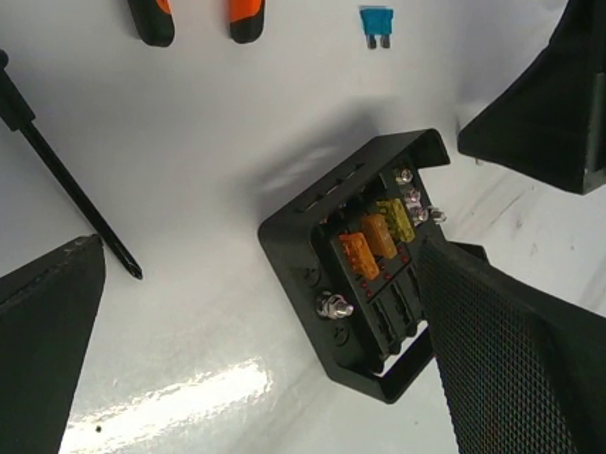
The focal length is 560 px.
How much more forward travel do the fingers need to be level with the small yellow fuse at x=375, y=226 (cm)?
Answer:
Still 4.2 cm.
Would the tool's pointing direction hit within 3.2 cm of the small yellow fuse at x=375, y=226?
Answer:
no
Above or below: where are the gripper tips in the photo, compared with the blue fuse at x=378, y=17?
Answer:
In the photo, the gripper tips are below the blue fuse at x=378, y=17.
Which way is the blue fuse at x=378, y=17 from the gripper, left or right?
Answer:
Confirmed: right.
